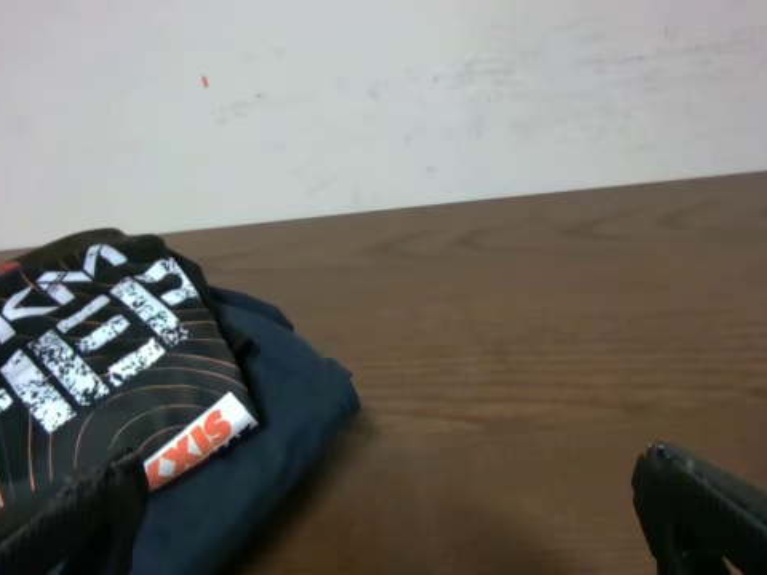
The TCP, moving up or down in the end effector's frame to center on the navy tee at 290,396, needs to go 8.7 cm down.
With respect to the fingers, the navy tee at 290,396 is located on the left.
